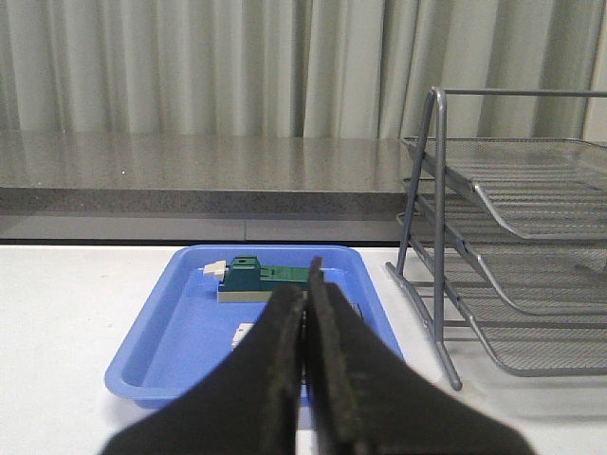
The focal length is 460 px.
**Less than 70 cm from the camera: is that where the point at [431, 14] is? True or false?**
False.

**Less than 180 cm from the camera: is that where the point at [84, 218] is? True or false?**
True.

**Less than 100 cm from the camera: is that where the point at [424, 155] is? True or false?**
True.

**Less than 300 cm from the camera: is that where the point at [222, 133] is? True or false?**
True.

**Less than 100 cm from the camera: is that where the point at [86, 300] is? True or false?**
True.

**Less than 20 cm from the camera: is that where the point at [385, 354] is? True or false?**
True.

